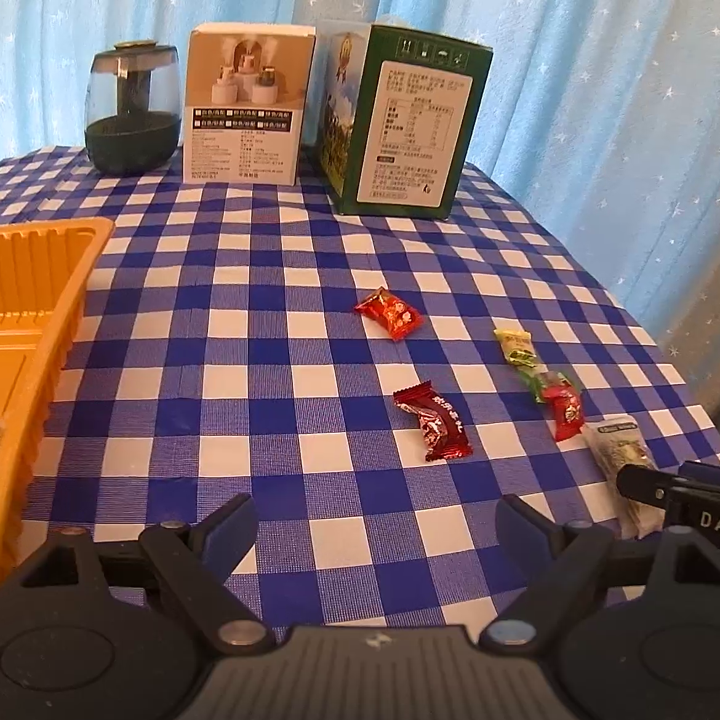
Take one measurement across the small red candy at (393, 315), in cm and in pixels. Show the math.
Physical size ≈ 4.1 cm
Opposite edges: (368, 296), (411, 330)
Apparent size = √((411 - 368)² + (330 - 296)²) = 55 px
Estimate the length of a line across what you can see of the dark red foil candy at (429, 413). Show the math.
Physical size ≈ 5.1 cm
Opposite edges: (414, 386), (453, 457)
Apparent size = √((453 - 414)² + (457 - 386)²) = 81 px
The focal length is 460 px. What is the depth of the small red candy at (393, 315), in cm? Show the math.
Distance = focal length × physical size / apparent size = 460 × 4.1 / 55 = 34.3 cm
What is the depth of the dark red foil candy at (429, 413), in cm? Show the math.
Distance = focal length × physical size / apparent size = 460 × 5.1 / 81 = 29.0 cm
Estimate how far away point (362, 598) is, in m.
0.202
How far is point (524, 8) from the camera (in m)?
0.494
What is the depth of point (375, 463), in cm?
25.7
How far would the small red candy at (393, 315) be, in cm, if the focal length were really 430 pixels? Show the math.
Distance = focal length × physical size / apparent size = 430 × 4.1 / 55 = 32.1 cm
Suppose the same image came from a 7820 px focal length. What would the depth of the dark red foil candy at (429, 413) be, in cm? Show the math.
Distance = focal length × physical size / apparent size = 7820 × 5.1 / 81 = 492.4 cm
